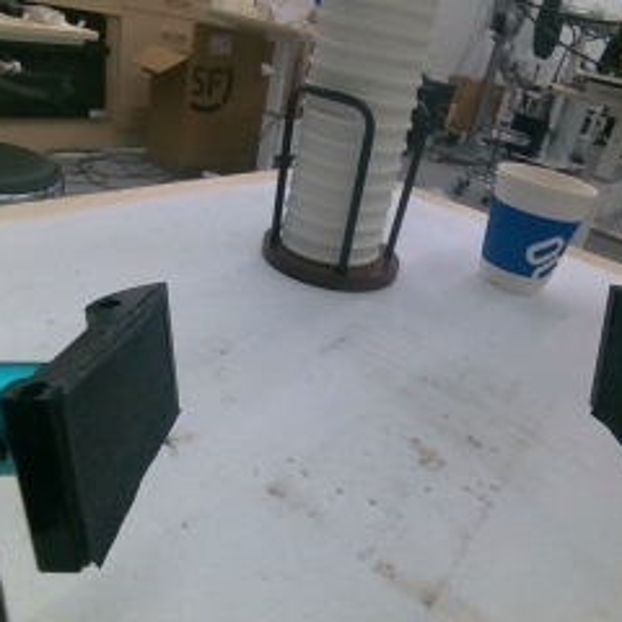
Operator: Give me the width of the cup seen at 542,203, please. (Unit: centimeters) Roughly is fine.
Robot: 6
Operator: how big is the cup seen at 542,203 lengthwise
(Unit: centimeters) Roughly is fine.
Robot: 10
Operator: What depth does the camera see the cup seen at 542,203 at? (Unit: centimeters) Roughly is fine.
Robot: 42
